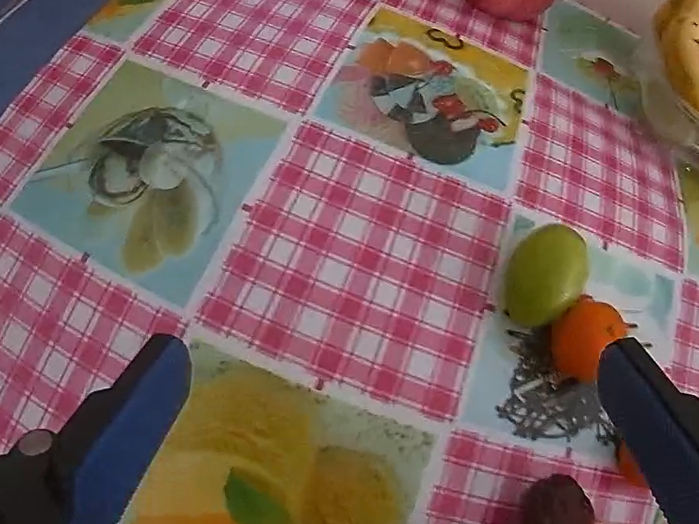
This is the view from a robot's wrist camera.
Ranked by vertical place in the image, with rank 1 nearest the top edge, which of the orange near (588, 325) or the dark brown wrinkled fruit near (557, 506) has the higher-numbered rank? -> the dark brown wrinkled fruit
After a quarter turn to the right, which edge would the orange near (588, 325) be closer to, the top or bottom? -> bottom
